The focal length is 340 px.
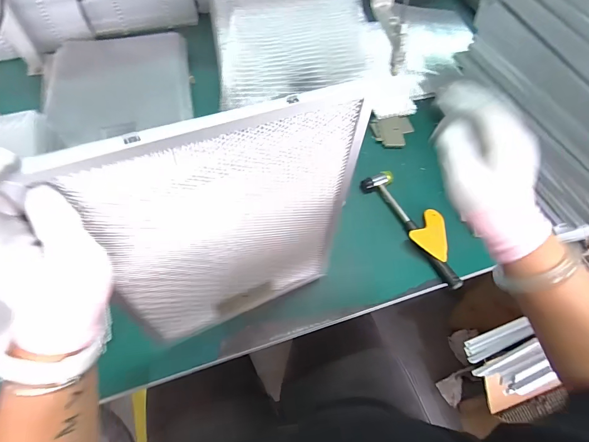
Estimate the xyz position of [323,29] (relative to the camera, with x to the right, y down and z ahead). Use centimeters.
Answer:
(5.6, -36.6, 65.0)

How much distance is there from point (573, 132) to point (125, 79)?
780 millimetres

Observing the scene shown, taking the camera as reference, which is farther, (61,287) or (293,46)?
(293,46)

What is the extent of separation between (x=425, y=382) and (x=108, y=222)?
1200 mm

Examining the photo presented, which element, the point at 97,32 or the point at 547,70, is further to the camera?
the point at 97,32

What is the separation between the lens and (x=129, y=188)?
25.1cm

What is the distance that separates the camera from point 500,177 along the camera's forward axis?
0.971 feet

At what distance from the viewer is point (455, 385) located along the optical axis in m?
1.105

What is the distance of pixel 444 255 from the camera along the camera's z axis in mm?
574

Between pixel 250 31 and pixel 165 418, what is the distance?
754mm

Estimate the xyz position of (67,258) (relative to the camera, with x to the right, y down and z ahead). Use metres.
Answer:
(-0.151, 0.025, 0.225)

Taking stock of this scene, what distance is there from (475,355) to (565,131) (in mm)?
480

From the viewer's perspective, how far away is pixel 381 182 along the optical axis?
0.641 m

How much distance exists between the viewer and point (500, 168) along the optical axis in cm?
29.6

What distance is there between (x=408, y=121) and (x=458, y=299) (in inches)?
29.03

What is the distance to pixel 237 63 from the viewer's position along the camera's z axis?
61.1cm

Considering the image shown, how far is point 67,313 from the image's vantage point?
0.240 meters

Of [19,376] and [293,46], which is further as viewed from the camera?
[293,46]

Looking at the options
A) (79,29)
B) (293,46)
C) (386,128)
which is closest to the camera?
(293,46)

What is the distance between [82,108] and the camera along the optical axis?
633 mm

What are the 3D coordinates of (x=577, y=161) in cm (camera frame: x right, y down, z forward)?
(39.4, -8.3, 47.3)

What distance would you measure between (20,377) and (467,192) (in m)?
0.378

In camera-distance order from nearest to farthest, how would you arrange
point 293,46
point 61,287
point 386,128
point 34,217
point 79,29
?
point 34,217, point 61,287, point 293,46, point 386,128, point 79,29
